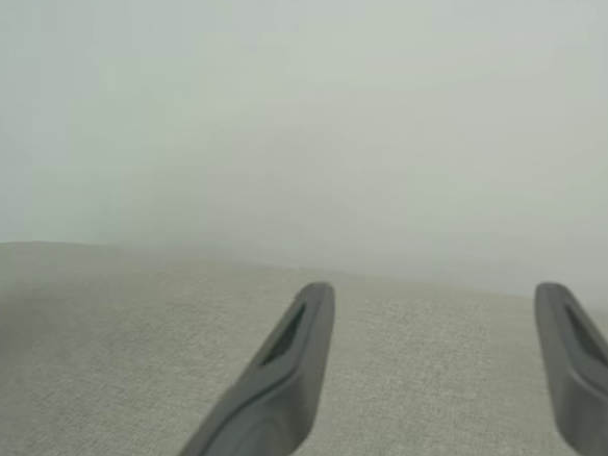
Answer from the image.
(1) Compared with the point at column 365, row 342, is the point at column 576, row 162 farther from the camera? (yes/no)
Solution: Yes
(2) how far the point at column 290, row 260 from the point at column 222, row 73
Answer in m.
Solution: 0.245
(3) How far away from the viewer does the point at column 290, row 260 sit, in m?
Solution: 0.711
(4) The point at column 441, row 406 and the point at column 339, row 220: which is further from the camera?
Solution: point at column 339, row 220
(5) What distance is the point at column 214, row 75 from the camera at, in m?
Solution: 0.651
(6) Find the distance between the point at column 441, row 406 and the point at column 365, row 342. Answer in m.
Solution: 0.089
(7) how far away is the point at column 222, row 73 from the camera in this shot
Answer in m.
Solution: 0.645
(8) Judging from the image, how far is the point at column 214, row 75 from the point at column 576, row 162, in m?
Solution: 0.425
